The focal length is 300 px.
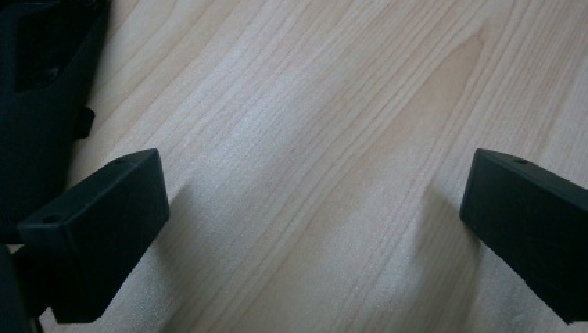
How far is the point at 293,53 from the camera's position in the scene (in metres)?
0.121

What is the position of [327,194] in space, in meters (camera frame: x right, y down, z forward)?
(0.011, 0.009, 0.100)

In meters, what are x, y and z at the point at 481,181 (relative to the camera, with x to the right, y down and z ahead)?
(0.050, 0.004, 0.079)

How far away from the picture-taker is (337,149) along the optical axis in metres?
0.106

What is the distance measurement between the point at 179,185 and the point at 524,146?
0.401 feet

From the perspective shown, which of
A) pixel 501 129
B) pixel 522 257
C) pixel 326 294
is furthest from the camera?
pixel 501 129

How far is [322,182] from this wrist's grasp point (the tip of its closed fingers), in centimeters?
1.0

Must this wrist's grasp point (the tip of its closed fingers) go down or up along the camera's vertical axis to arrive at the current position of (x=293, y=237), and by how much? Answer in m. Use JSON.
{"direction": "down", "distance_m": 0.021}

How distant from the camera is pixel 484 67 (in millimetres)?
120

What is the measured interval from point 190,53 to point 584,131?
0.498ft

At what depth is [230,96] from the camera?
11.3cm

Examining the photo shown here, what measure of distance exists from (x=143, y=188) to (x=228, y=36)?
7.8 cm

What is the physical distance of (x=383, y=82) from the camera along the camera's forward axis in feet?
0.382

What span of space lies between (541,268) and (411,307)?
36 millimetres

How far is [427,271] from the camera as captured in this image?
9.2cm

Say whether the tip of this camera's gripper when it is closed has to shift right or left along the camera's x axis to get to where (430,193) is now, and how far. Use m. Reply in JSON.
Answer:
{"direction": "right", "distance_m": 0.036}

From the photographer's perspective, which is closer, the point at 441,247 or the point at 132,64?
the point at 441,247

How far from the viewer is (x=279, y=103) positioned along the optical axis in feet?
0.368

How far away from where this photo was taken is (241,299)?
0.088 metres

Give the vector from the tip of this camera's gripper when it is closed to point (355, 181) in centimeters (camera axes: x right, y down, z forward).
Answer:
(1.1, 0.3, -1.0)

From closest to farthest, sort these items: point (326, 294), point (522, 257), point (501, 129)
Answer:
point (522, 257) < point (326, 294) < point (501, 129)

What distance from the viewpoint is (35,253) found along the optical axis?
0.051 metres

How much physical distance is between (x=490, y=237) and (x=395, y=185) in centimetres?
3.2

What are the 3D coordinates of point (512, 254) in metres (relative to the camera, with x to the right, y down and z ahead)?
(0.052, 0.021, 0.071)

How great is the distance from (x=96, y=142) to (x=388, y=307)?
11.1 cm

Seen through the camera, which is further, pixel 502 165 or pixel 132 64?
pixel 132 64
